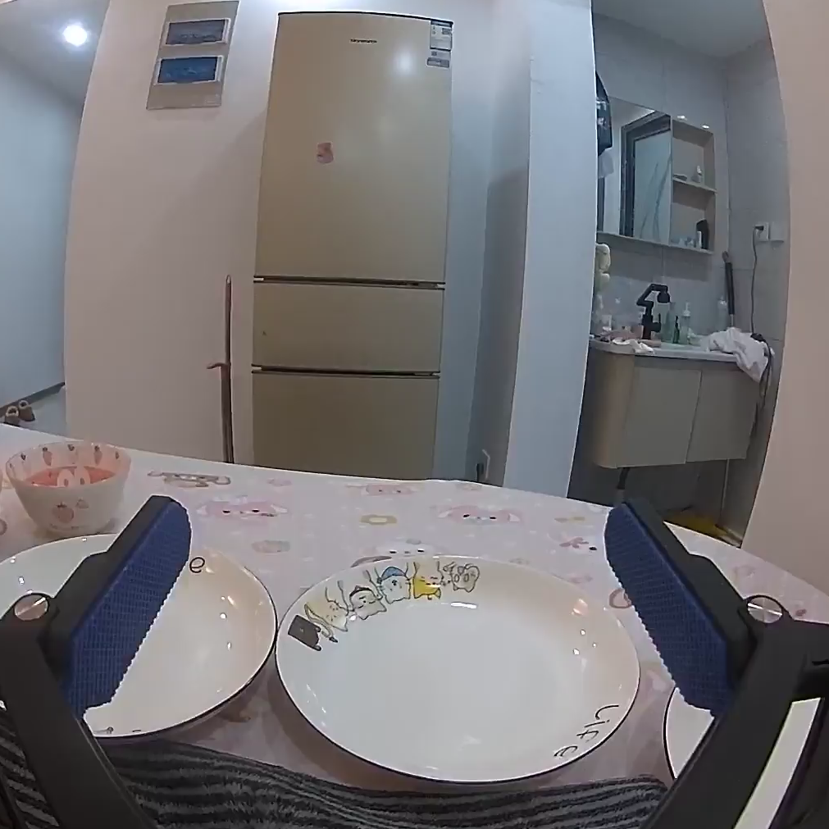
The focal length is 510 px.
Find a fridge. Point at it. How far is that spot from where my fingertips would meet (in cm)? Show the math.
Where the fingertips would meet: pixel (401, 493), depth ≈ 12.9 cm
Fridge: pixel (355, 158), depth ≈ 130.7 cm
Forward = object depth − fingertip depth = 130.7 − 12.9 = 117.8 cm
Right of the fingertips ≈ -11.7 cm
Down from the fingertips ≈ -57.2 cm
Straight-line distance = √(forward² + right² + down²) = √(117.8² + (-11.7)² + (-57.2)²) = 131.5 cm
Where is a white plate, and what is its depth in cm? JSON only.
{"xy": [450, 669], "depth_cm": 26.3}
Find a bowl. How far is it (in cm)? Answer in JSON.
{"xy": [68, 488], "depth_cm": 32.6}
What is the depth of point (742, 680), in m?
0.05
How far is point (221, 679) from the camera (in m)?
0.22
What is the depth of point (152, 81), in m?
1.66
